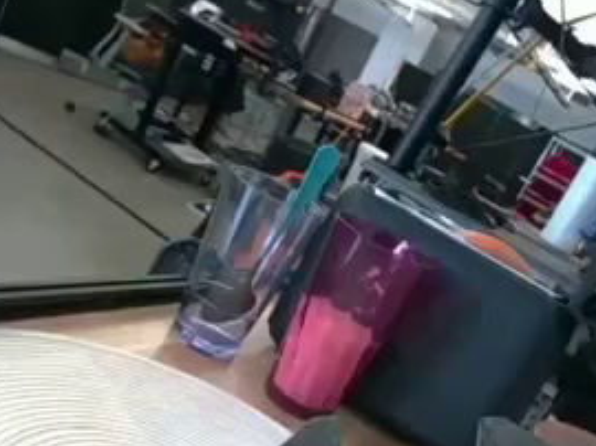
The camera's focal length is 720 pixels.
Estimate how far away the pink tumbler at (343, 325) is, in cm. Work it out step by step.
Real size ≈ 7.2 cm
Edges: (300, 305), (380, 342)
Size in pixels = sqrt((380 - 300)^2 + (342 - 305)^2) = 88 px
Depth = focal length * real size / size in pixels = 720 * 7.2 / 88 = 58.9 cm
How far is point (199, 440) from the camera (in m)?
0.474
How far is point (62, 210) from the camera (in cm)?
310.2
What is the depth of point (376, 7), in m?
4.952
